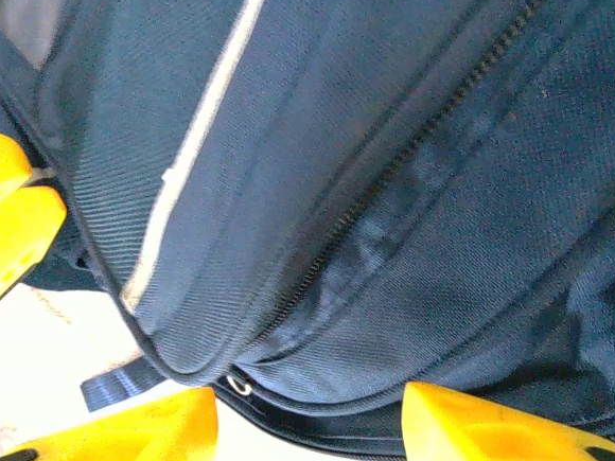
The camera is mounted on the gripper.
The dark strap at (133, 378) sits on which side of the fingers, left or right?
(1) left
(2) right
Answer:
1
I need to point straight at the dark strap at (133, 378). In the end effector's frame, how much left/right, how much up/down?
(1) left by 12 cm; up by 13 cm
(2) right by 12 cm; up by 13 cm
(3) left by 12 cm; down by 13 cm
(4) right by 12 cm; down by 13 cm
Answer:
3
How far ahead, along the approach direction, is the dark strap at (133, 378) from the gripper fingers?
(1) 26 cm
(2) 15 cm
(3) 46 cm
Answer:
2
